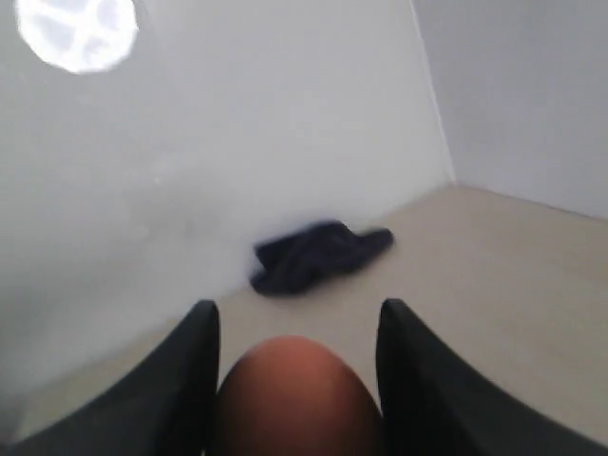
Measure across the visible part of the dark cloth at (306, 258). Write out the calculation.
Physical size ~ 22.0 cm
Opposite edges: (250, 279), (388, 230)
Size in pixels = sqrt((388 - 250)**2 + (279 - 230)**2) = 146 px
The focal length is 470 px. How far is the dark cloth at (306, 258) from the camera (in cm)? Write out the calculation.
Depth = focal length * physical size / size in pixels = 470 * 22.0 / 146 = 70.8 cm
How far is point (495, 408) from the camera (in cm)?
7.2
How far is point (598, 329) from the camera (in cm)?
41.1
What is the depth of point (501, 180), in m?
0.690
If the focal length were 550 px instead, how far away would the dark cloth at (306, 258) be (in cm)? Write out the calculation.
Depth = focal length * physical size / size in pixels = 550 * 22.0 / 146 = 82.9 cm
